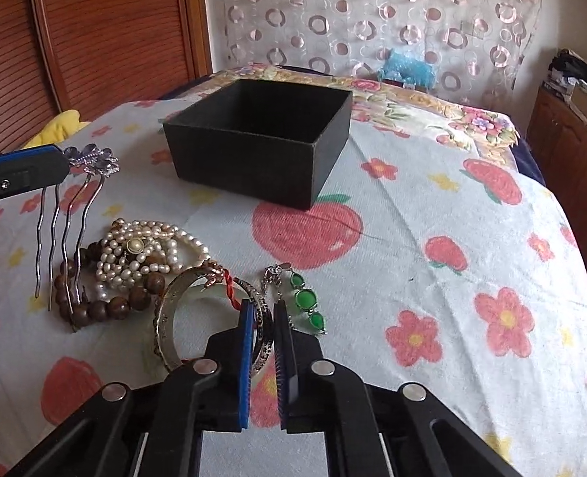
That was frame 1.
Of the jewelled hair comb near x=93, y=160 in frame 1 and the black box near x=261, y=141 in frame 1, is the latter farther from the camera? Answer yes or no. Yes.
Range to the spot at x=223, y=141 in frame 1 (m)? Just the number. 0.200
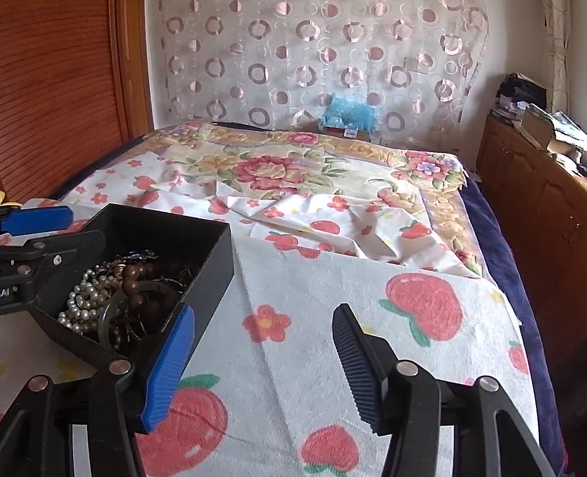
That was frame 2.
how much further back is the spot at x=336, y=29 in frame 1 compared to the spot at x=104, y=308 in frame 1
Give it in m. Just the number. 1.478
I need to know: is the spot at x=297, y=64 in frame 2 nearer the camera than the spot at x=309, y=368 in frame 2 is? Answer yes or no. No.
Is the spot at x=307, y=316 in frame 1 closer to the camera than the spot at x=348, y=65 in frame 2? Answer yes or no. Yes.
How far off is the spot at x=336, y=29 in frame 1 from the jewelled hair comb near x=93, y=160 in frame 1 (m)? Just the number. 2.075
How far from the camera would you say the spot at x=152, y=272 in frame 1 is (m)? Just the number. 0.161
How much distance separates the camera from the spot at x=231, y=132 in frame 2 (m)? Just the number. 1.303
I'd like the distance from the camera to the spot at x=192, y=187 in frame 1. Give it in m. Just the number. 0.241
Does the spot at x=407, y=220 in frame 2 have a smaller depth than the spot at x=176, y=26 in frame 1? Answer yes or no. Yes.
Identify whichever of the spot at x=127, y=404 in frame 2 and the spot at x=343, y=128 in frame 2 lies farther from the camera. spot at x=343, y=128 in frame 2
